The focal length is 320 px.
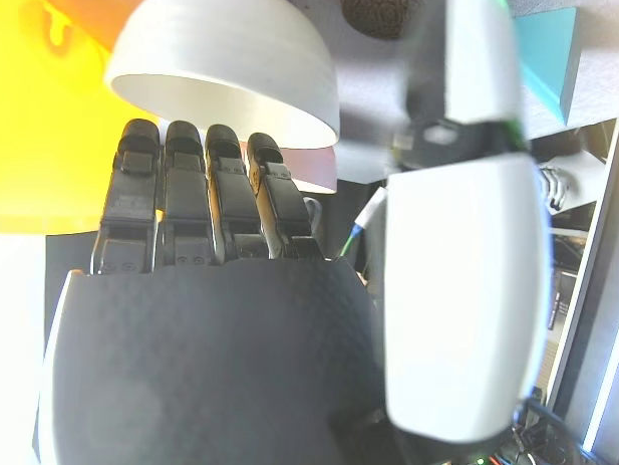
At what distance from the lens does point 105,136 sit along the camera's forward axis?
214 millimetres

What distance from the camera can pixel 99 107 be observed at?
0.691 ft

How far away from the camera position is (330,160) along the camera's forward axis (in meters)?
0.349

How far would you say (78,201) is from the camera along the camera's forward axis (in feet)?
0.643

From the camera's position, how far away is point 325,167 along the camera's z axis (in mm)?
336

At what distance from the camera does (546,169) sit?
44.13 inches
